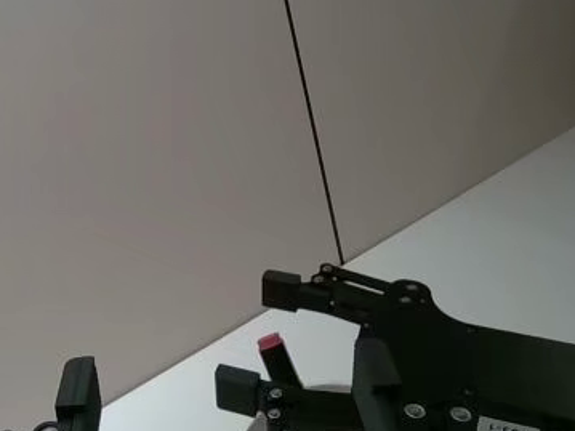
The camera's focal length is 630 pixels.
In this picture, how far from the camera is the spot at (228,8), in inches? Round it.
20 in
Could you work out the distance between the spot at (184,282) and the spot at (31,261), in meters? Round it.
0.14 m
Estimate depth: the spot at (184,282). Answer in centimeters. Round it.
54 cm
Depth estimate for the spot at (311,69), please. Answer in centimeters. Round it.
56 cm
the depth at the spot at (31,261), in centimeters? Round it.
45 cm
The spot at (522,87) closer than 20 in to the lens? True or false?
false
